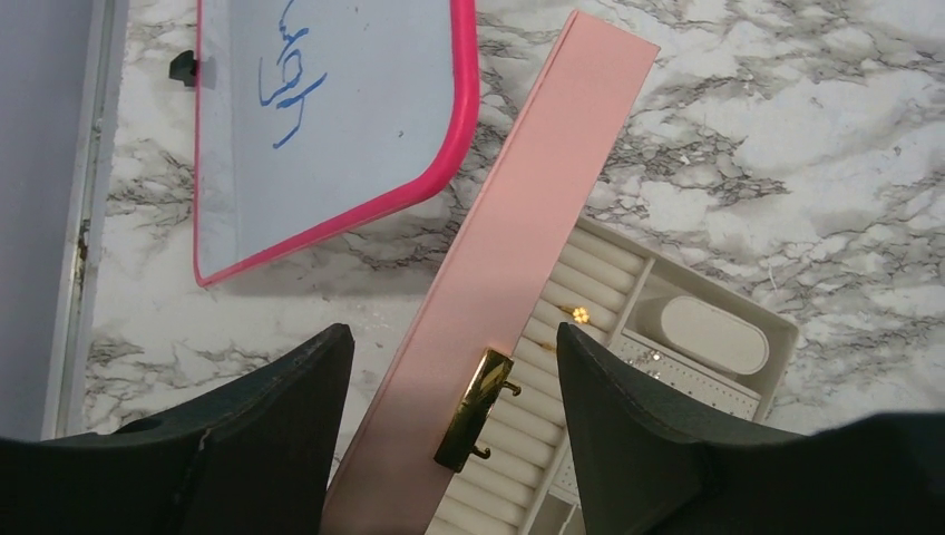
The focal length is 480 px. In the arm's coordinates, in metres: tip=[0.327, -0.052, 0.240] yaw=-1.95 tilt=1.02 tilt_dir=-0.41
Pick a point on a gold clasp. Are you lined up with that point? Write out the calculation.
Gold clasp: at (457, 446)
Where the gripper would land if lowered straight down: (453, 334)
Error right in the image ≈ 0.001 m
Error up in the image ≈ -0.029 m
Image right, in the arm's axes = (cos(yaw), sin(yaw)) = (cos(-1.95), sin(-1.95)) = (-0.370, -0.929)
Image up, in the arm's axes = (-sin(yaw), cos(yaw)) = (0.929, -0.370)
Move = error right · image right + error up · image up = 0.001 · (-0.370, -0.929) + (-0.029) · (0.929, -0.370) = (-0.027, 0.010) m
New position = tip + move = (0.327, -0.052) + (-0.027, 0.010) = (0.300, -0.042) m
Length of the move = √((-0.027)² + 0.010²) = 0.029 m
Lined up (within 0.02 m)? 0.029 ≥ 0.02, so no
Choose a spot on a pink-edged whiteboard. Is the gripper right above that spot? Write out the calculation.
Pink-edged whiteboard: at (339, 80)
Where the gripper would land if lowered straight down: (453, 334)
Error right in the image ≈ -0.042 m
Error up in the image ≈ 0.093 m
Image right, in the arm's axes = (cos(yaw), sin(yaw)) = (cos(-1.95), sin(-1.95)) = (-0.370, -0.929)
Image up, in the arm's axes = (-sin(yaw), cos(yaw)) = (0.929, -0.370)
Move = error right · image right + error up · image up = -0.042 · (-0.370, -0.929) + 0.093 · (0.929, -0.370) = (0.102, 0.005) m
New position = tip + move = (0.327, -0.052) + (0.102, 0.005) = (0.429, -0.047) m
Length of the move = √(0.102² + 0.005²) = 0.102 m
Lined up (within 0.02 m)? 0.102 ≥ 0.02, so no
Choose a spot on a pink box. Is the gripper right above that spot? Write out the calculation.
Pink box: at (388, 485)
Where the gripper would land if lowered straight down: (453, 334)
Error right in the image ≈ -0.017 m
Error up in the image ≈ -0.039 m
Image right, in the arm's axes = (cos(yaw), sin(yaw)) = (cos(-1.95), sin(-1.95)) = (-0.370, -0.929)
Image up, in the arm's axes = (-sin(yaw), cos(yaw)) = (0.929, -0.370)
Move = error right · image right + error up · image up = -0.017 · (-0.370, -0.929) + (-0.039) · (0.929, -0.370) = (-0.030, 0.030) m
New position = tip + move = (0.327, -0.052) + (-0.030, 0.030) = (0.297, -0.022) m
Length of the move = √((-0.030)² + 0.030²) = 0.042 m
Lined up (within 0.02 m)? 0.042 ≥ 0.02, so no
